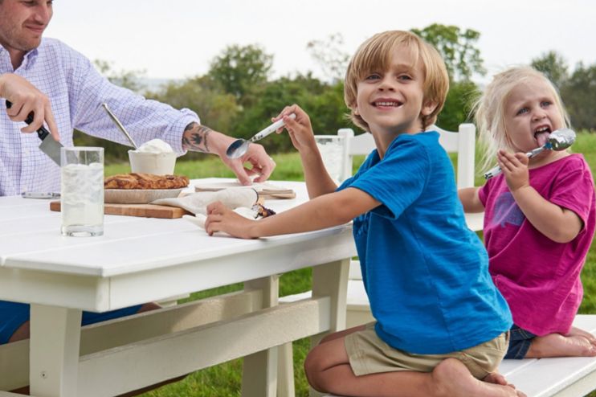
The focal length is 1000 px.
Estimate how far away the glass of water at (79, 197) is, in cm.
212.5
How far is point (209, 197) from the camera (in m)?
2.459
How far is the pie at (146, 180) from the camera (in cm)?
271.3
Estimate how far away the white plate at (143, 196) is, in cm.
266.8
